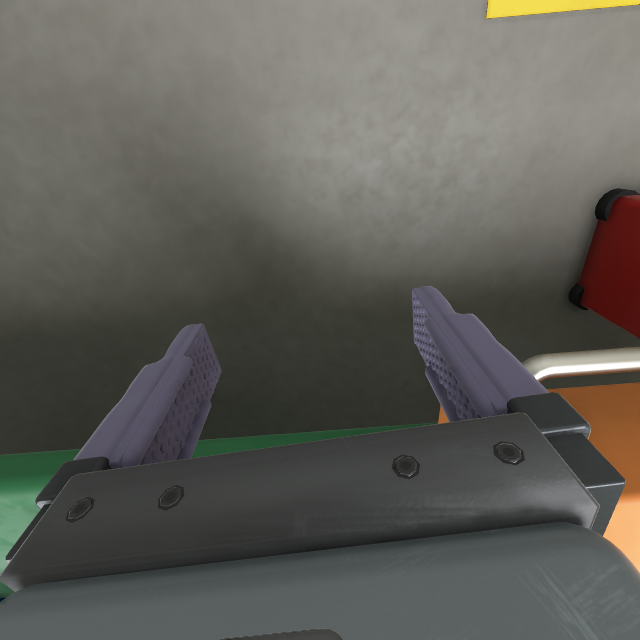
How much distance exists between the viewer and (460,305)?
1.030 m

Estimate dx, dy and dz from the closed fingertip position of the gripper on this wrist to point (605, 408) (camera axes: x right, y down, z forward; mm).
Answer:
(153, 41, 17)

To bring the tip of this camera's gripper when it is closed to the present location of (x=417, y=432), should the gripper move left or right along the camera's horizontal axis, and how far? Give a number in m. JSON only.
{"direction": "right", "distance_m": 0.023}

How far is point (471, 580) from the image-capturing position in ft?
0.135

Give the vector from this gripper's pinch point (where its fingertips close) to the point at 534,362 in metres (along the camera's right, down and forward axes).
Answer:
(0.109, 0.015, 0.006)

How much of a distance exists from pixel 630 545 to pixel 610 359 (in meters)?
0.081

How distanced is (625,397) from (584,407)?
0.085 ft

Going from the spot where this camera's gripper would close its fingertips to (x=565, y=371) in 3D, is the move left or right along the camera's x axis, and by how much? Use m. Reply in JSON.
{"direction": "right", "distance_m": 0.122}

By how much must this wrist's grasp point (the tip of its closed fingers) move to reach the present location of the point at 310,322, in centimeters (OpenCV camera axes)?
(-2.6, 0.2, 89.3)

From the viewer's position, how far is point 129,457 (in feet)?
0.281

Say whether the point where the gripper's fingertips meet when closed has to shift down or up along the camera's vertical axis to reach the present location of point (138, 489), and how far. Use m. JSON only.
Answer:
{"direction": "down", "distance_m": 0.027}

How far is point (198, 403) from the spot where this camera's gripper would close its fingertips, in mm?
57

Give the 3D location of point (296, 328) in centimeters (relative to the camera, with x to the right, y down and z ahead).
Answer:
(-7.6, 2.8, 105.5)

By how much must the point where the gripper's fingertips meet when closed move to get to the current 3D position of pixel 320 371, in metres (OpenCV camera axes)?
(0.006, 0.174, 0.985)

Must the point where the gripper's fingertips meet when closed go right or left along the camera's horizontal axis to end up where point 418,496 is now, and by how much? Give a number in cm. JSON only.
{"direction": "right", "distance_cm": 2.0}

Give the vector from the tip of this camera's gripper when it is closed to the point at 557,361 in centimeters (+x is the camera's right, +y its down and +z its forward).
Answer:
(11.9, 1.4, 0.3)

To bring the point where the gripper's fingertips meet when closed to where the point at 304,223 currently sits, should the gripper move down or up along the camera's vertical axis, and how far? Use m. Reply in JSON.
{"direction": "up", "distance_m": 0.272}

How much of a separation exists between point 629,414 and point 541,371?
0.183ft

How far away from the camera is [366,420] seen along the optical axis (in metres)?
1.254

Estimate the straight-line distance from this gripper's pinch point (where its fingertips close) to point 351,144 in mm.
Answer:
797
